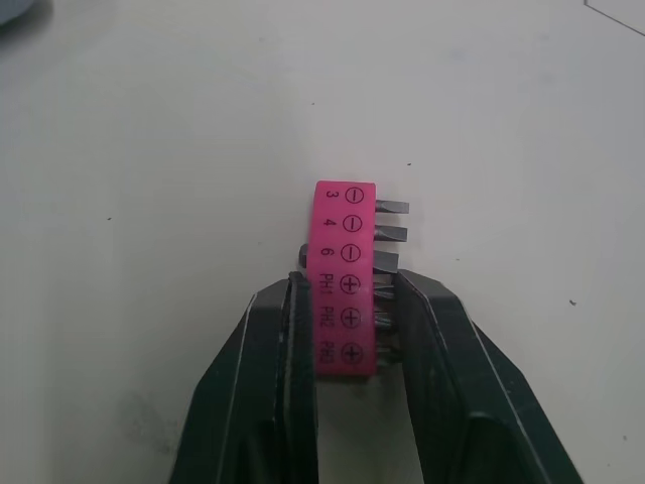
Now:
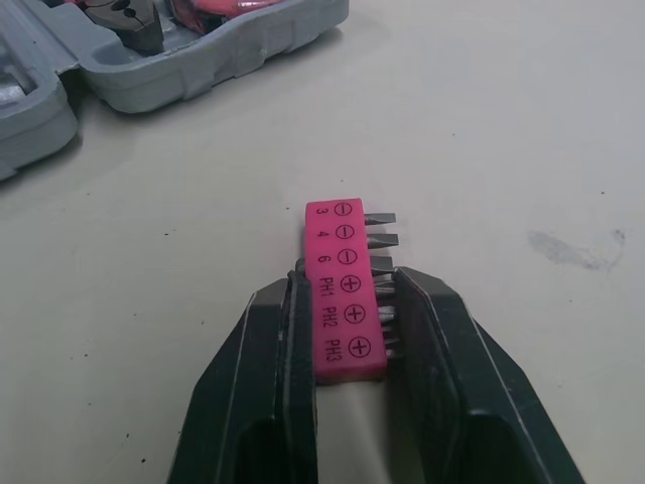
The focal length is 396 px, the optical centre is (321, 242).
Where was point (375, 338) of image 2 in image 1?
moved
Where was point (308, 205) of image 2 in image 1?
moved
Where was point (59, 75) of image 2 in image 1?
out of view
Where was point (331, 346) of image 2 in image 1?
moved
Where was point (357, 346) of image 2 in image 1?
moved
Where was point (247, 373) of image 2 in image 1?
on the gripper
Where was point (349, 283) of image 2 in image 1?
moved
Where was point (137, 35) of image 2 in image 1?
out of view
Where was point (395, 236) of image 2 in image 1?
moved
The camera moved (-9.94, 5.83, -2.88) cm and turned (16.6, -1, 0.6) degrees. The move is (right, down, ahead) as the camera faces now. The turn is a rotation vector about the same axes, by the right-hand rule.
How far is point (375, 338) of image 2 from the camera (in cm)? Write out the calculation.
In image 1: it moved, so can't triangulate
Estimated depth ≈ 8.4 cm
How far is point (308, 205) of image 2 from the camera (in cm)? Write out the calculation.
In image 1: it moved, so can't triangulate
Estimated depth ≈ 10.9 cm
